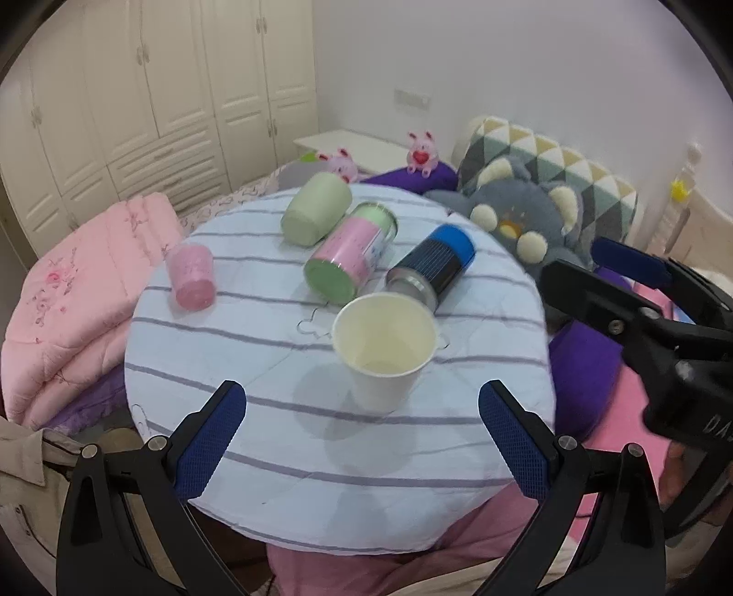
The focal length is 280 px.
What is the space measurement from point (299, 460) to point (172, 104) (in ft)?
6.53

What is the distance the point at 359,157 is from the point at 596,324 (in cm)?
144.4

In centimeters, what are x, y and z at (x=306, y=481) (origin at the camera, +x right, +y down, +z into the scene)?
(-4.3, 14.4, 19.1)

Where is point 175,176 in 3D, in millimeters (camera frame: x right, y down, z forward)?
(-1234, -832, 1455)

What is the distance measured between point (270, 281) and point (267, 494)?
0.25 meters

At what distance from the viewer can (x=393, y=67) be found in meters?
1.14

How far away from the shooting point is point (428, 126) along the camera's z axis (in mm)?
1229

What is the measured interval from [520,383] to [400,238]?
0.26 m

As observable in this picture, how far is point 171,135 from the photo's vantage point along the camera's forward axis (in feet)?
4.14

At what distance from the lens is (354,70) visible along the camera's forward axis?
1.33m

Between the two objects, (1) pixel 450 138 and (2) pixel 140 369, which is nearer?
(2) pixel 140 369

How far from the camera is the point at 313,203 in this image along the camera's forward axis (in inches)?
14.66

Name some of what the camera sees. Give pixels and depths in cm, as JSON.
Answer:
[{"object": "green cup", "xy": [316, 215], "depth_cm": 36.9}, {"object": "blue-capped can", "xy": [433, 266], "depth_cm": 28.1}, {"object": "pink cup", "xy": [190, 274], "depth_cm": 29.0}, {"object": "pink-and-green can", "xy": [350, 256], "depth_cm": 29.3}, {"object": "paper cup", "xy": [383, 348], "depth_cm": 24.6}, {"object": "whole round tabletop", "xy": [192, 348], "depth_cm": 27.9}]

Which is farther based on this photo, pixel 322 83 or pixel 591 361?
pixel 322 83

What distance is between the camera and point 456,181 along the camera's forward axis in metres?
0.97

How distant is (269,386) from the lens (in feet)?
0.83

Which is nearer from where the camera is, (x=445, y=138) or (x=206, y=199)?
(x=445, y=138)

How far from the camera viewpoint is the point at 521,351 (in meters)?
0.27
